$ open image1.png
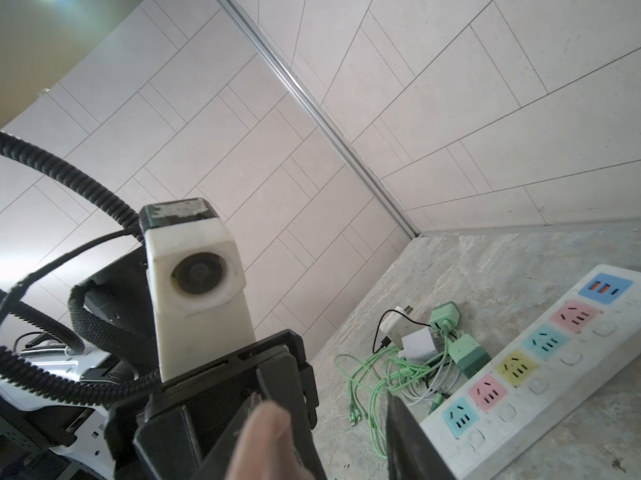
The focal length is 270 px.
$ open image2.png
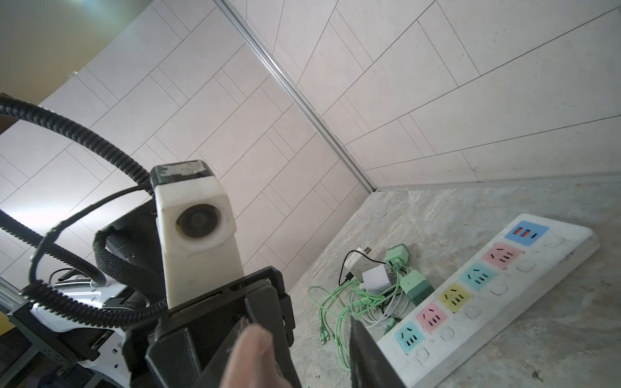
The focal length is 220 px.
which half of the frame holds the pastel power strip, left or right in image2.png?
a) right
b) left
a
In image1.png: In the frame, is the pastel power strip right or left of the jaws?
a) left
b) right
b
